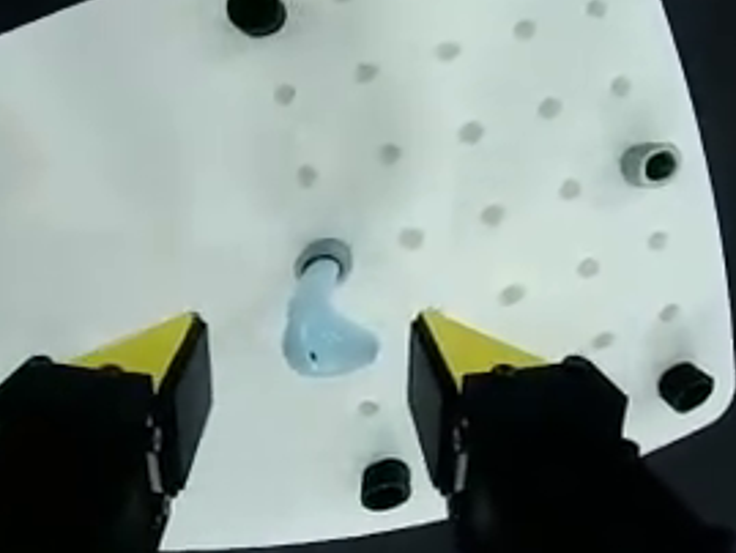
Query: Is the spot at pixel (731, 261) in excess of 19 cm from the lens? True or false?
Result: false
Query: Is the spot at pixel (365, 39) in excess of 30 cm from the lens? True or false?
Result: false
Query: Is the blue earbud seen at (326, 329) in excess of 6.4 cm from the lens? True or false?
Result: true
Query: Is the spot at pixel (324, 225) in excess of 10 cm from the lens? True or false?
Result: true
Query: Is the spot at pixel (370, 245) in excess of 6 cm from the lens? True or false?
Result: true
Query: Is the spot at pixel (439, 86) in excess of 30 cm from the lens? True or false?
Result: false
